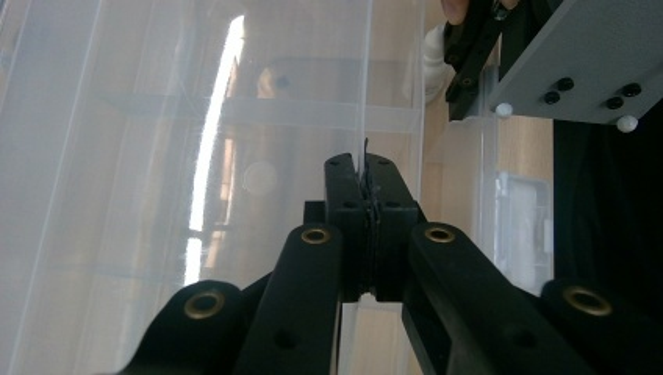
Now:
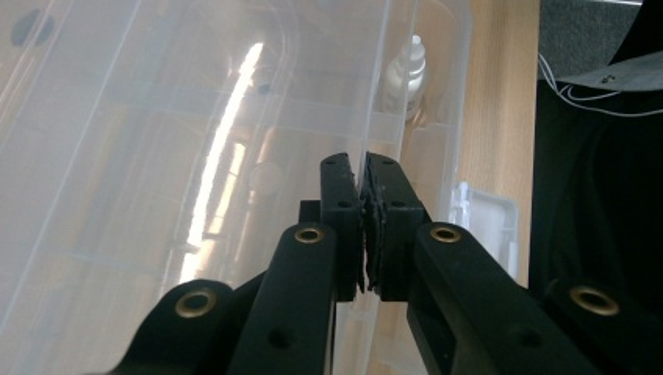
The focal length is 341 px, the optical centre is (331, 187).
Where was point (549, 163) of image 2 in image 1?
[567, 127]
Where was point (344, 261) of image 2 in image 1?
on the gripper
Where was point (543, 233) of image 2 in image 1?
[565, 197]
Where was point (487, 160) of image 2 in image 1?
[508, 132]
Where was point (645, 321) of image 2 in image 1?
on the gripper
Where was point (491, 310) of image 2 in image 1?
on the gripper
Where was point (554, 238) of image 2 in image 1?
[576, 200]
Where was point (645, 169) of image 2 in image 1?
out of view
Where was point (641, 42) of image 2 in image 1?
out of view
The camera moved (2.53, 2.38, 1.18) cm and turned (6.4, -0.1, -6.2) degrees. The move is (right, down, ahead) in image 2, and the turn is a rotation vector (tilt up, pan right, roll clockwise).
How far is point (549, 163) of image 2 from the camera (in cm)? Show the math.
Same point in image 1: (567, 127)
Lens distortion: small
With the camera's turn undone = (567, 127) rotated by (-6.4, 0.1, 6.2) degrees = (569, 191)
Disparity in y = 191 - 163 = 28 px
Pixels from centre = 191 - 187 = 4 px
Depth = (focal length * move down - pixels from centre * move ahead) / disparity = (341 * 2.38 - 4 * 1.18) / 28 = (811.58 - 4.72) / 28 = 806.86 / 28 = 28.8 cm
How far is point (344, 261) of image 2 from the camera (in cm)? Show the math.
Same point in image 1: it moves with the camera, so can't triangulate
Depth ~ 8.3 cm
